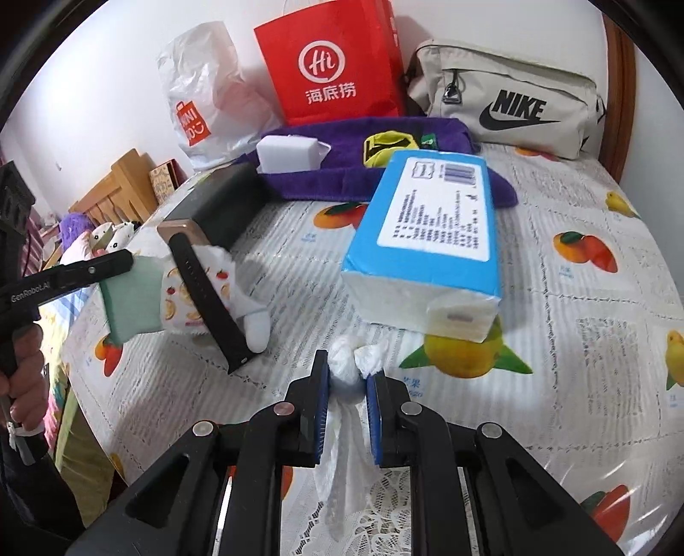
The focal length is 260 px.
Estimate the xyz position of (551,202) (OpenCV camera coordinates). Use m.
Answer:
(0.241, -0.105, 0.229)

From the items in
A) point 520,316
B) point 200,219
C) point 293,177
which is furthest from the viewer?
point 293,177

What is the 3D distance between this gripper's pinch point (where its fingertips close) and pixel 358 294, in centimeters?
4.4

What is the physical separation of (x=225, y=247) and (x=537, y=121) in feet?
1.600

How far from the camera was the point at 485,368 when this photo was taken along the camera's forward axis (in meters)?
0.146

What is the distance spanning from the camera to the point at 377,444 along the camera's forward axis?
6.8 centimetres

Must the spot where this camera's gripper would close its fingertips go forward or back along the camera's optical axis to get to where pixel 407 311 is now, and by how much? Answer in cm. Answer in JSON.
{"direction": "forward", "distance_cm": 2.5}

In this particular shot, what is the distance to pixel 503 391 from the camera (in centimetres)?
13.3

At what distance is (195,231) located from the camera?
0.743 feet

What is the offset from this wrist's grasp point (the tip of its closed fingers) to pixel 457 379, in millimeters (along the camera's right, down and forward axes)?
(67, 18, 17)

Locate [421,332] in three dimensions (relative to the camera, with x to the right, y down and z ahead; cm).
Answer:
(4.9, 2.8, 17.1)

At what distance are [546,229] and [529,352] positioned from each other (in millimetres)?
144

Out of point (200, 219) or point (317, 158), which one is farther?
point (317, 158)

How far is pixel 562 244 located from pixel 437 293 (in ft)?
0.586

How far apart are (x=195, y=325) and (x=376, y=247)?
0.146 metres

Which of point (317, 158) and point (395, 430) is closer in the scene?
point (395, 430)

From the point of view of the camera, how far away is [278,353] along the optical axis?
184mm

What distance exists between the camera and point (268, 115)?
43.5 centimetres

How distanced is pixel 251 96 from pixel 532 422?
623 mm

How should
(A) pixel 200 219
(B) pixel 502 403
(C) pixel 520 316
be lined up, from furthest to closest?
1. (A) pixel 200 219
2. (C) pixel 520 316
3. (B) pixel 502 403

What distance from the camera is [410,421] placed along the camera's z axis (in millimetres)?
70

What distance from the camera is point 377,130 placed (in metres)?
0.387

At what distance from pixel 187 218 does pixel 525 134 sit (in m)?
0.487

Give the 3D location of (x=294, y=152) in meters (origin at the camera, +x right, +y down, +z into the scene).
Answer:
(-0.068, -0.176, 0.299)

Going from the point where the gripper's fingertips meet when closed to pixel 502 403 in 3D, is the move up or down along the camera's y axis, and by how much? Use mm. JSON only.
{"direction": "down", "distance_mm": 31}

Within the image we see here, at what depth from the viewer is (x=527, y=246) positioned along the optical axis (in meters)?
0.198
